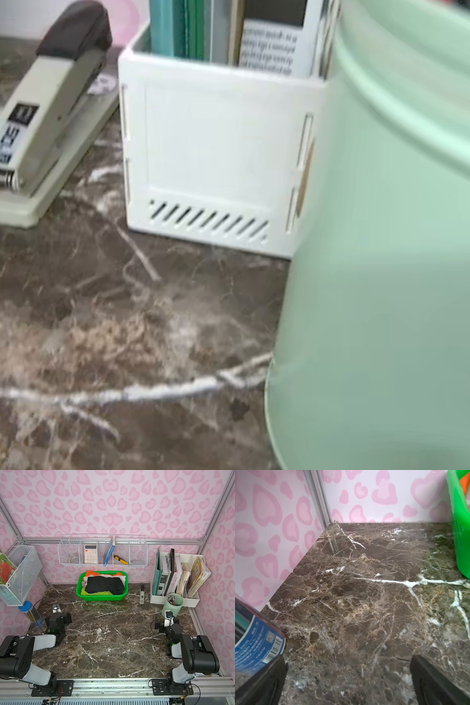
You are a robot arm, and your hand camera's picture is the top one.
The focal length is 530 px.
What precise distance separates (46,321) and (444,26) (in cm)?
19.6

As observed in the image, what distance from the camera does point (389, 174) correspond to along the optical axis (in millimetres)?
109

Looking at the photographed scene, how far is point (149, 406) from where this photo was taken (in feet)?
0.682

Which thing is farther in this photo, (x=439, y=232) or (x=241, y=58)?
(x=241, y=58)

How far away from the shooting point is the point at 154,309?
241 millimetres

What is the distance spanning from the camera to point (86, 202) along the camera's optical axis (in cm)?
29.1

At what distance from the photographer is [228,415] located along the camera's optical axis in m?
0.208

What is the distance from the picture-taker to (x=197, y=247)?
0.273 m

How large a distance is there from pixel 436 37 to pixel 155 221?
19.7 centimetres

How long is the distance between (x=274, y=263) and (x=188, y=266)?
0.043 m

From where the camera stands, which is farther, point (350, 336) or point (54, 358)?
point (54, 358)

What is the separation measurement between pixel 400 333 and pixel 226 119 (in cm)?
13.0

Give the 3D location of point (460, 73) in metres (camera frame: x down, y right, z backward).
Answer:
(-0.025, 0.037, -0.089)

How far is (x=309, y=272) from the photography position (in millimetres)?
152

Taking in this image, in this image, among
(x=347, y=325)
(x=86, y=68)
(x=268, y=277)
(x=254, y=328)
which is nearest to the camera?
(x=347, y=325)

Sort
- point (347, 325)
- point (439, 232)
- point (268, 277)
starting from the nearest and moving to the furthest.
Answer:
point (439, 232) → point (347, 325) → point (268, 277)

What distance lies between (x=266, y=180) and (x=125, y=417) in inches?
4.43

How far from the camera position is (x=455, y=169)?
9.7 centimetres

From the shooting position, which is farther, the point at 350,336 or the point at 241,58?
the point at 241,58

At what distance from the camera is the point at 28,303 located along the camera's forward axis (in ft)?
0.778

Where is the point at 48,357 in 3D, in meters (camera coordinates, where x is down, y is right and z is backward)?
(0.047, -0.078, -0.219)

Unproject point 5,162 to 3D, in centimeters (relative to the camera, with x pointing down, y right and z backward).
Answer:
(-3.3, -11.2, -25.4)

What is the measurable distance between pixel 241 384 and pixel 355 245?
110 mm
